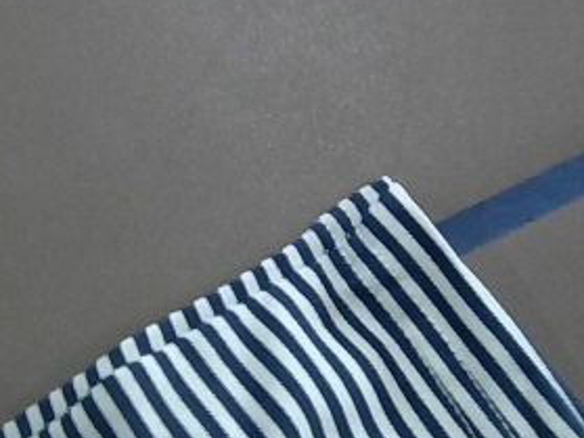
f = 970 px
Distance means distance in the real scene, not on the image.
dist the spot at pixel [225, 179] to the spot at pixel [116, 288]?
approx. 38 millimetres
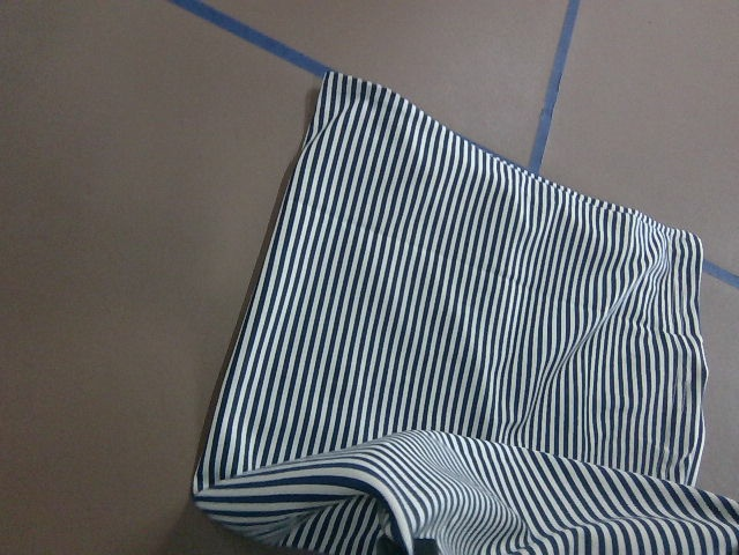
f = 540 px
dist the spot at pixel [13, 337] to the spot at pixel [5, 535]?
approx. 97 millimetres
